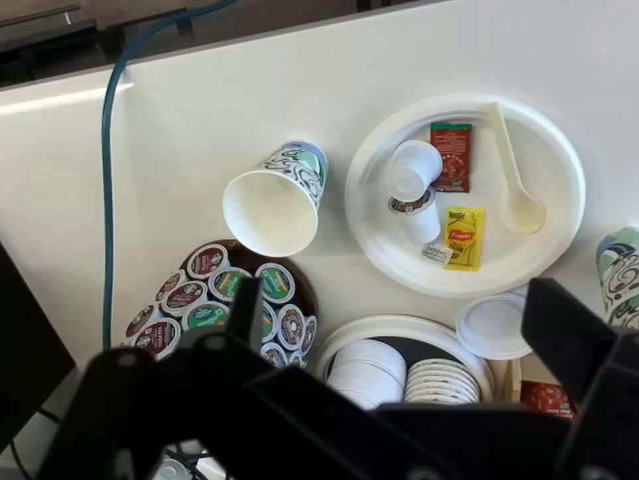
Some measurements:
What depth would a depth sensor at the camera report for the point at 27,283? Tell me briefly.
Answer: Approximately 75.4 cm.
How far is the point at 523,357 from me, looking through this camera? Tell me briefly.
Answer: The camera is 57.0 cm from the point at 523,357.
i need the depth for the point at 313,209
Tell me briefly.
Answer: It's roughly 41.9 cm from the lens.
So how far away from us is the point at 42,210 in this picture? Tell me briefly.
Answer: Around 65.8 cm.
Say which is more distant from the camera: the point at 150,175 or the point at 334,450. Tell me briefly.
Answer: I think the point at 150,175.
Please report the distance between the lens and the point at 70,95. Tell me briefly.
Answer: 54.9 cm.
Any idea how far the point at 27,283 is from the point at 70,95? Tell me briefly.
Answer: Around 35.8 cm.
